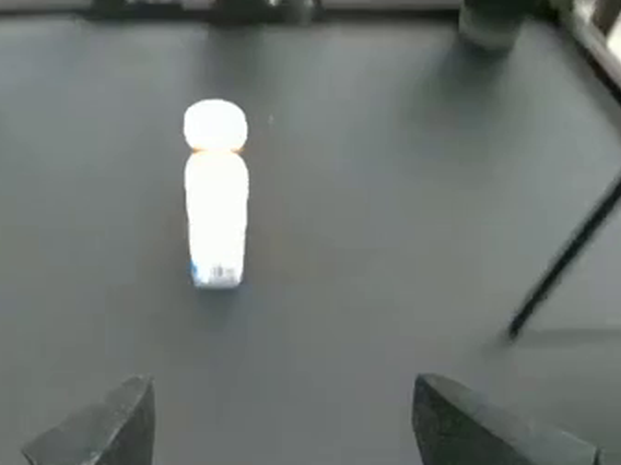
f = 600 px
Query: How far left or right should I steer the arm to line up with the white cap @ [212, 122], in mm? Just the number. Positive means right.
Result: -21
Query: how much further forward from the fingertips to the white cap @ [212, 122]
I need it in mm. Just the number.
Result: 366
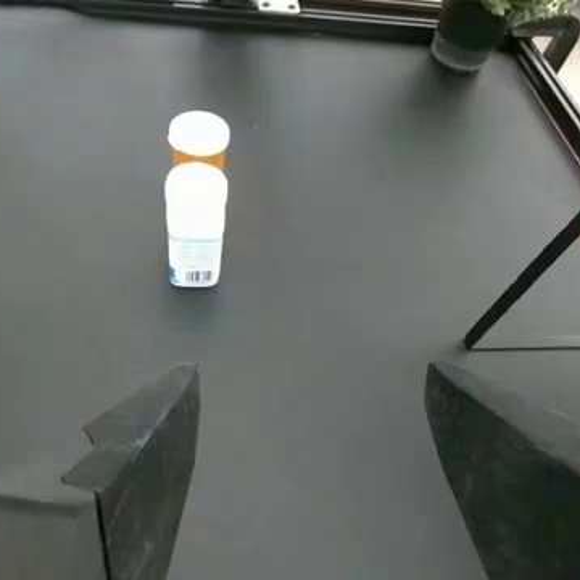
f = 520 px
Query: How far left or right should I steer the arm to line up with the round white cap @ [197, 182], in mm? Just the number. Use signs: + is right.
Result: -53
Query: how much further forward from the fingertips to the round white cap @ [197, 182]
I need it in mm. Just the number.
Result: 243
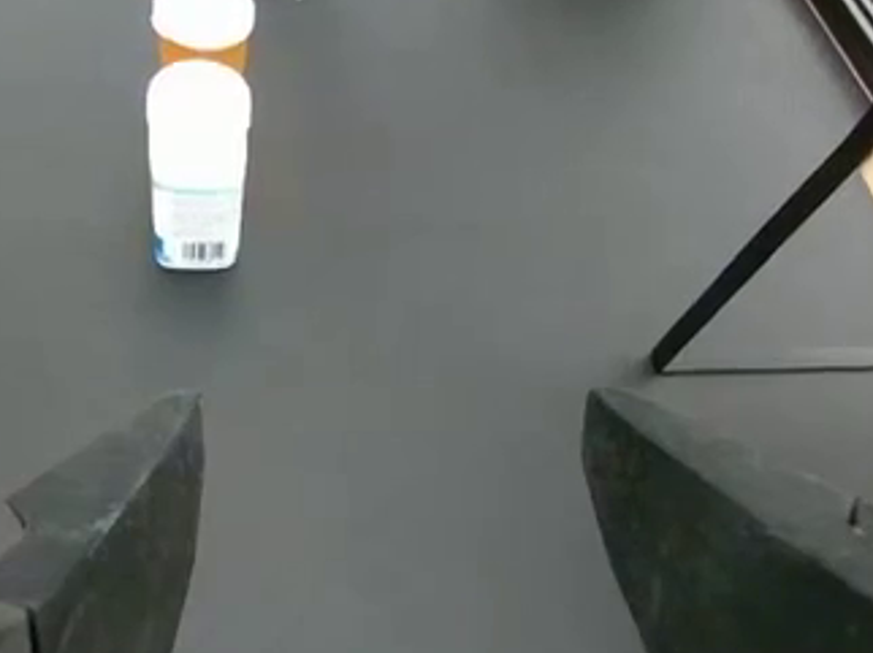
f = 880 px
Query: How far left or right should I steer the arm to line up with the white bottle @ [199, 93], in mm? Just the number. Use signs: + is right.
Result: -53
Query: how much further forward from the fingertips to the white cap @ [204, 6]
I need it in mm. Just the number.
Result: 317
